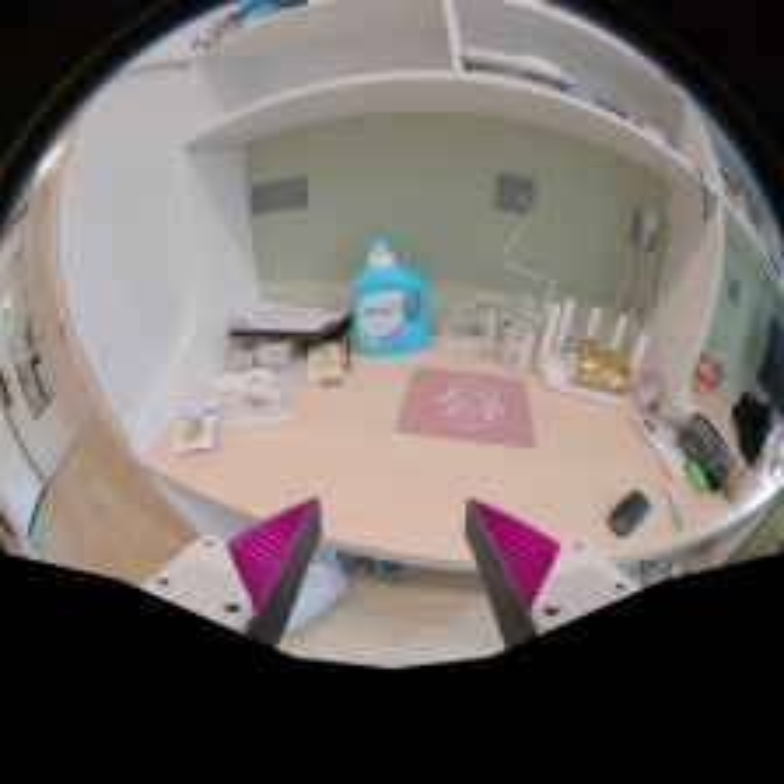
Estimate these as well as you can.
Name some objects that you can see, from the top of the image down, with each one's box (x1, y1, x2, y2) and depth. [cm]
- blue detergent bottle: [354, 238, 430, 357], 64.8 cm
- clear plastic bottle: [504, 294, 536, 374], 62.8 cm
- white wifi router: [539, 298, 648, 410], 65.8 cm
- beige small box: [308, 336, 350, 388], 69.4 cm
- white power strip: [434, 336, 486, 357], 75.9 cm
- gold package: [570, 340, 630, 396], 57.2 cm
- clear plastic bag: [200, 360, 304, 434], 56.9 cm
- pink mouse pad: [399, 368, 536, 448], 61.0 cm
- white snack packet: [175, 396, 224, 455], 53.8 cm
- black computer mouse: [609, 490, 651, 536], 35.8 cm

